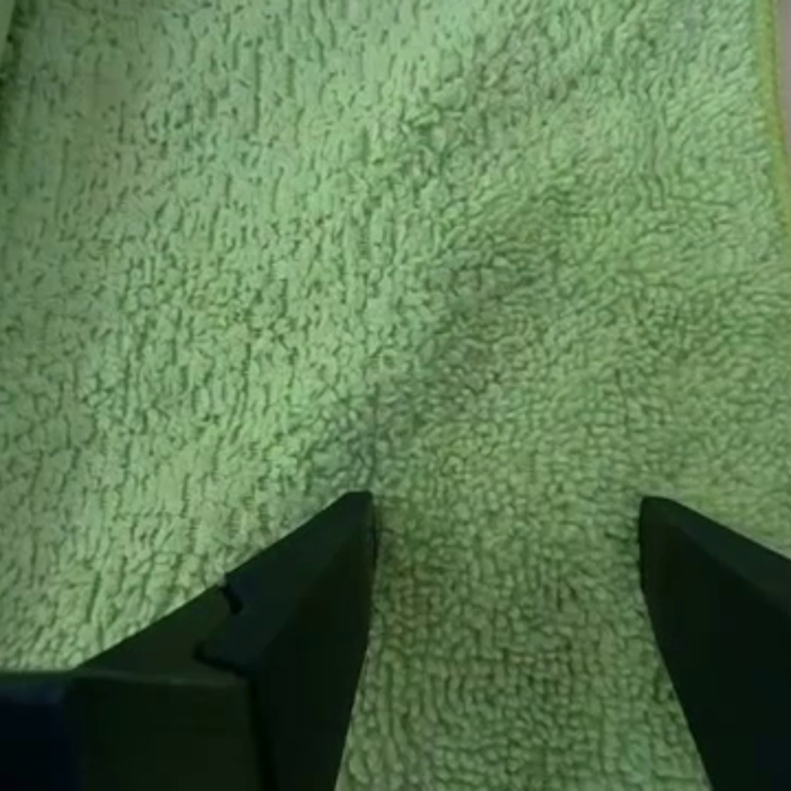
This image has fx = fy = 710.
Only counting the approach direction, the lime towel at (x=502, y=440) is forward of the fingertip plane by 8 mm.
